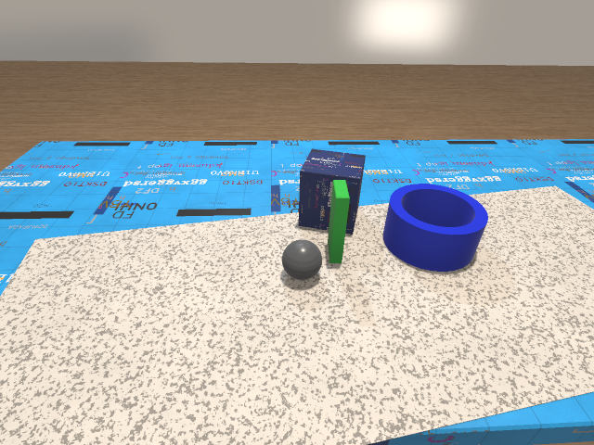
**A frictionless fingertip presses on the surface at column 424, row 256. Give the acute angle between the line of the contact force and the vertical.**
~90°

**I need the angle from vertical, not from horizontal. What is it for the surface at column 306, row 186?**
~0°

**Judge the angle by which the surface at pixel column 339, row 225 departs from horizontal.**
~90°

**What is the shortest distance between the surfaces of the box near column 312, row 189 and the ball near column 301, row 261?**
~6.1cm

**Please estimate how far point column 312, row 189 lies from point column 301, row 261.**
~10.0cm

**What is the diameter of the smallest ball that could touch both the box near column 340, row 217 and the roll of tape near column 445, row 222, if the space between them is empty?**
~5.3cm

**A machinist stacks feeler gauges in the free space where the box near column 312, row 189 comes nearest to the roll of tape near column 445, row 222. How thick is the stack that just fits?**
~3.4cm

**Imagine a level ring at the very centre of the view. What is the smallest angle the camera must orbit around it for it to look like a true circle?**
~55°

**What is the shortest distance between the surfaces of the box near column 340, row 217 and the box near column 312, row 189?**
~2.0cm

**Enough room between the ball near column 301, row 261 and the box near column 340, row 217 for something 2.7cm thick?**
nope

